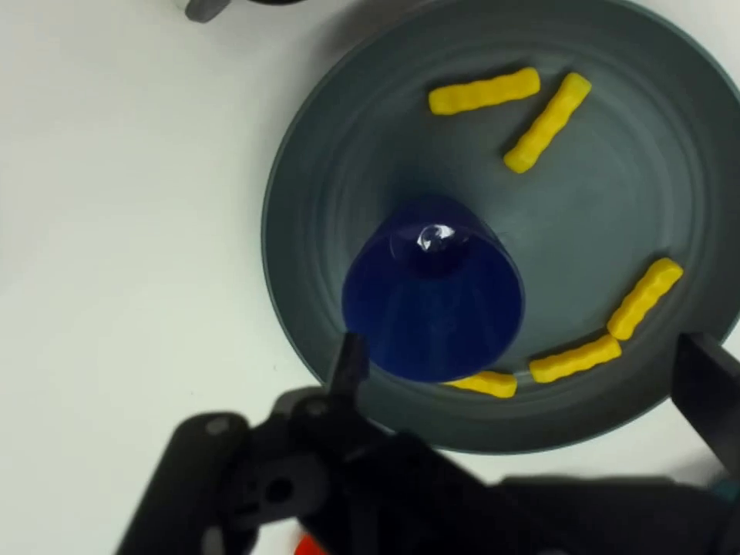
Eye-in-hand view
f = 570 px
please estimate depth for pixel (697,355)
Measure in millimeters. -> 140
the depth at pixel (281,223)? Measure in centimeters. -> 28.6
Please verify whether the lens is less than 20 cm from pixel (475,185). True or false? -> False.
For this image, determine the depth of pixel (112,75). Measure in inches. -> 11.6
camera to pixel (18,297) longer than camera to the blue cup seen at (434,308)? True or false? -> True.
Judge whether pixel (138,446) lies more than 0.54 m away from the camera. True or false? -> False.
